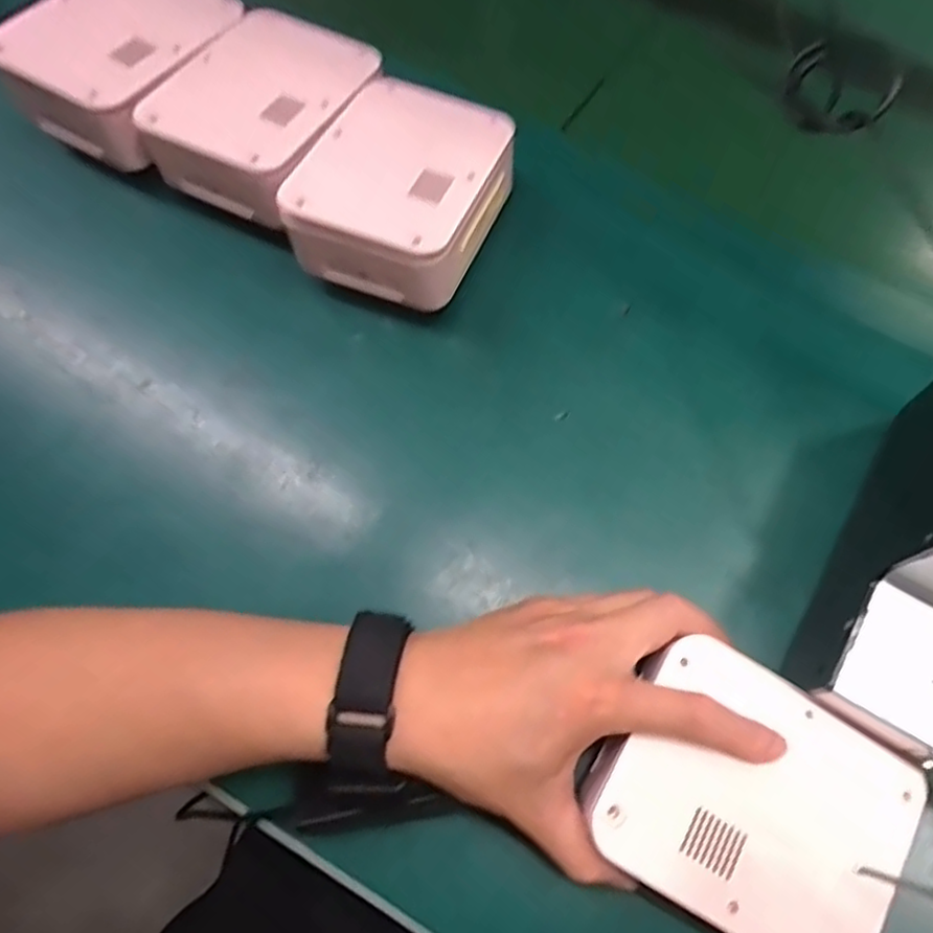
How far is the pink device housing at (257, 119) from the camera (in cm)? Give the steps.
Edge pixels: (300, 20), (190, 195)
Real size ≈ 12.9 cm
Apparent size = √((300 − 190)² + (195 − 20)²) = 207 px
Focal length ≈ 700 px
Depth = focal length × real size ÷ apparent size = 700 × 12.9 ÷ 207 = 43.6 cm
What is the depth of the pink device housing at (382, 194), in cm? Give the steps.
Edge pixels: (302, 158), (494, 223)
Real size ≈ 12.2 cm
Apparent size = √((494 − 302)² + (223 − 158)²) = 203 px
Depth = focal length × real size ÷ apparent size = 700 × 12.2 ÷ 203 = 42.1 cm
